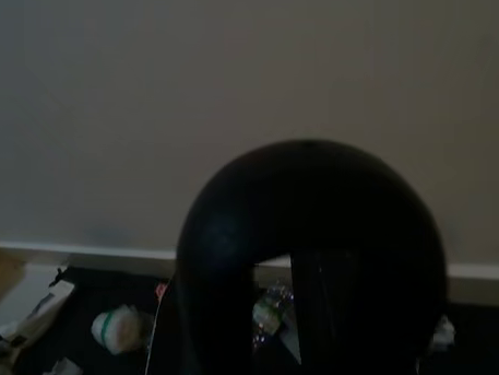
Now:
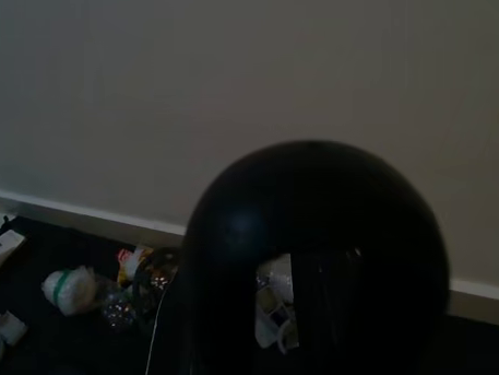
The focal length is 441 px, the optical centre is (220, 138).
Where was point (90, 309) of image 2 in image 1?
[137, 346]
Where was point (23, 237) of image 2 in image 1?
[73, 286]
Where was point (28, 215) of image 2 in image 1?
[78, 265]
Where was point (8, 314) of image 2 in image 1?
[65, 360]
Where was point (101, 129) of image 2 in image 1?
[112, 172]
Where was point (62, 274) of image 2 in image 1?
[107, 315]
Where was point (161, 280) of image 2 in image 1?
hidden
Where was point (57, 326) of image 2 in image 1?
[108, 367]
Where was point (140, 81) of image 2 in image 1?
[130, 121]
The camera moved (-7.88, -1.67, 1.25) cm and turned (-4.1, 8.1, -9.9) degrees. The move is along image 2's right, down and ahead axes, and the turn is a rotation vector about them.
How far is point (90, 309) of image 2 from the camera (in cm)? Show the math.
In image 1: (137, 346)
Lens distortion: small
Without the rotation = (137, 346) rotated by (4.1, -8.1, 9.9) degrees = (41, 294)
Parallax in x = 41 - 90 = -49 px
Pixels from centre = 41 - 220 = -179 px
Depth = (focal length * move right - pixels from centre * move ahead) / parallax = (441 * (-7.88) - (-179) * 1.25) / (-49) = (-3475.08 - (-223.75)) / (-49) = -3251.33 / (-49) = 66.4 cm
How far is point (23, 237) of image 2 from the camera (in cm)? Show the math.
In image 1: (73, 286)
Lens distortion: small
Without the rotation = (73, 286) rotated by (4.1, -8.1, 9.9) degrees = (-18, 226)
Parallax in x = -18 - 23 = -41 px
Pixels from centre = -18 - 220 = -238 px
Depth = (focal length * move right - pixels from centre * move ahead) / parallax = (441 * (-7.88) - (-238) * 1.25) / (-41) = (-3475.08 - (-297.5)) / (-41) = -3177.58 / (-41) = 77.5 cm
